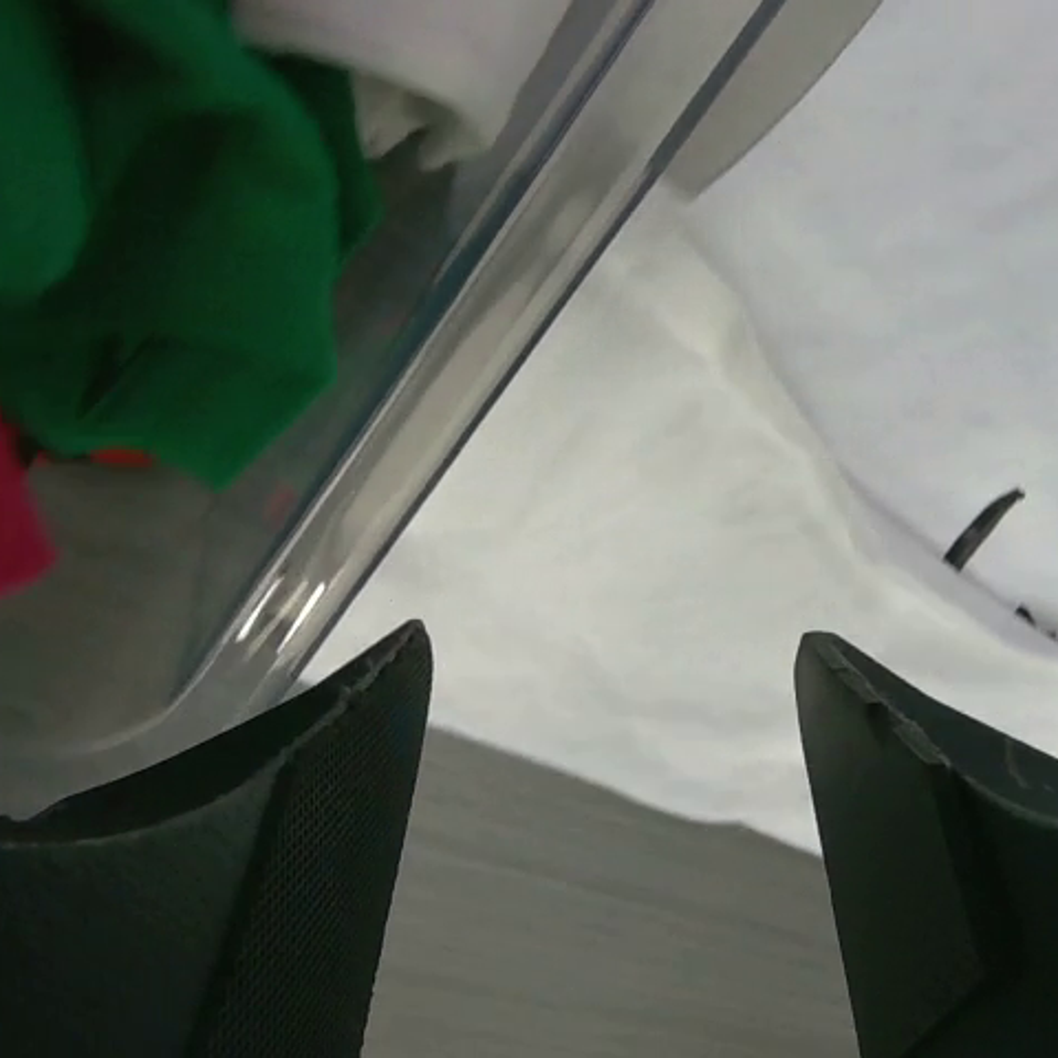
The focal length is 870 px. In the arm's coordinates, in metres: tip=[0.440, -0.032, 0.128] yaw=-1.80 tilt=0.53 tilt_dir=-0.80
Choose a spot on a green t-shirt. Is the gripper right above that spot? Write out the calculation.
Green t-shirt: pixel (155, 197)
Spot straight below the gripper: (503, 435)
Offset right in the image ≈ -0.062 m
Offset up in the image ≈ 0.071 m
Image right, in the arm's axes = (cos(yaw), sin(yaw)) = (cos(-1.80), sin(-1.80)) = (-0.227, -0.974)
Image up, in the arm's axes = (-sin(yaw), cos(yaw)) = (0.974, -0.227)
Move = offset right × image right + offset up × image up = -0.062 × (-0.227, -0.974) + 0.071 × (0.974, -0.227) = (0.083, 0.044) m
New position = tip + move = (0.440, -0.032) + (0.083, 0.044) = (0.523, 0.012) m
Distance to move = √(0.083² + 0.044²) = 0.094 m
Lined up (within 0.02 m)? 0.094 ≥ 0.02, so no
